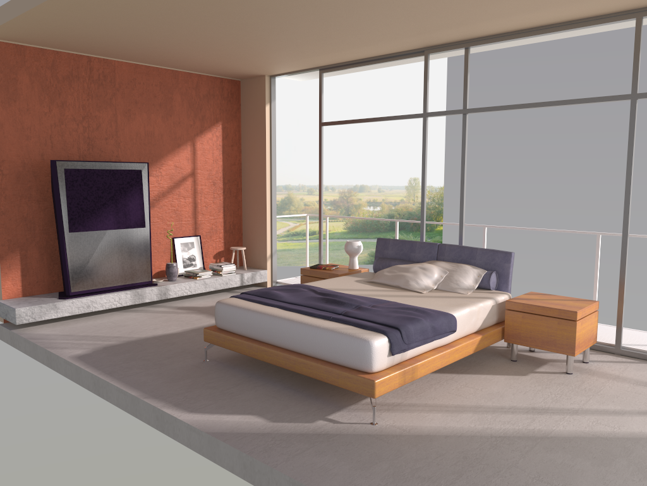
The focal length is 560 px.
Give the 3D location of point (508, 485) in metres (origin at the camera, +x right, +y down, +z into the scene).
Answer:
(1.01, 1.32, 3.05)

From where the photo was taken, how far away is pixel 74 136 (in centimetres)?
684

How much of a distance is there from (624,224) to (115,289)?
5680 millimetres

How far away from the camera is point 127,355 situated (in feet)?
17.2

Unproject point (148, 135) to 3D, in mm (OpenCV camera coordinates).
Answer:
(-2356, -1453, 7556)

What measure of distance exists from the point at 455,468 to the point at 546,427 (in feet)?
3.02

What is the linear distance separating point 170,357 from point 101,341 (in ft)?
3.27

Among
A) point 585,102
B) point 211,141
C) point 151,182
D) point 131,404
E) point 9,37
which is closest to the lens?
point 131,404

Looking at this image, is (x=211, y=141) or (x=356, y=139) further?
(x=356, y=139)

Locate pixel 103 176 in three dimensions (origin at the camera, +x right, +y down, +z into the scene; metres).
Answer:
(-2.64, -0.79, 6.73)

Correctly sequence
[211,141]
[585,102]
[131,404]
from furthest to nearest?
[211,141] → [585,102] → [131,404]

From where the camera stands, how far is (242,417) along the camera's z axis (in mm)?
3898

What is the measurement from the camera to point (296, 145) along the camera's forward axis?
989 inches

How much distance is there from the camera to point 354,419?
152 inches

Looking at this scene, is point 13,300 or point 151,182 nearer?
point 13,300

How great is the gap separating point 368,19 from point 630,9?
2.34 metres

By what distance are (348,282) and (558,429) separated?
8.75 feet

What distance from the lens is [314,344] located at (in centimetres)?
417

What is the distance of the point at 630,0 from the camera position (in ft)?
15.6

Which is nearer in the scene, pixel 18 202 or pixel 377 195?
pixel 18 202

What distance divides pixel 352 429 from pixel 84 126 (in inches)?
205

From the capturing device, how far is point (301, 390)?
440cm

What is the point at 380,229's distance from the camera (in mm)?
26079
